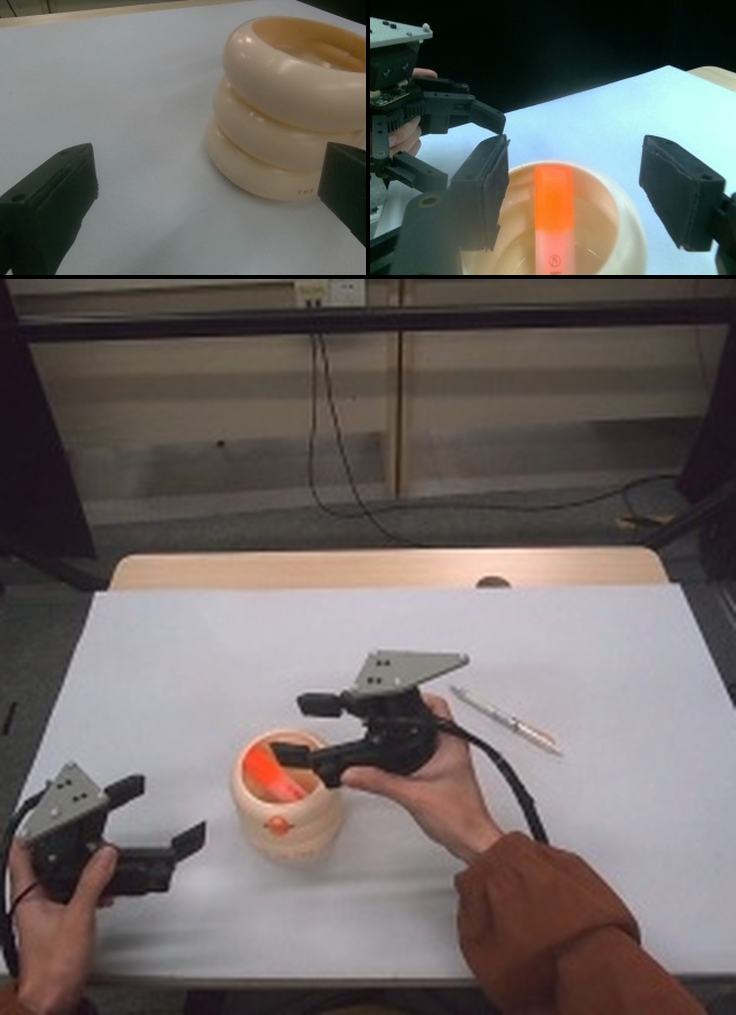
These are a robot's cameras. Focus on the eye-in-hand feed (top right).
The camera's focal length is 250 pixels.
Tell me which of the orange marker near <553, 220> and the holder near <619, 228> sits nearer to the lens.
holder

From where this photo was taken, how far away is the surface at <394, 120> in mm? Leave out the unit.
210

depth check: the surface at <525, 168> vs the surface at <493, 180>, which is farther
surface at <525, 168>

How far back from the lens is the surface at <562, 243> in mm? Leave out the unit.
138

Estimate how far the orange marker near <553, 220> lies from the holder near <619, 228> in the physical scene. Use mm. Leave out the unit.
45

Please report the distance between the lens and the surface at <491, 88>. Use mm. Leave out the unit.
769

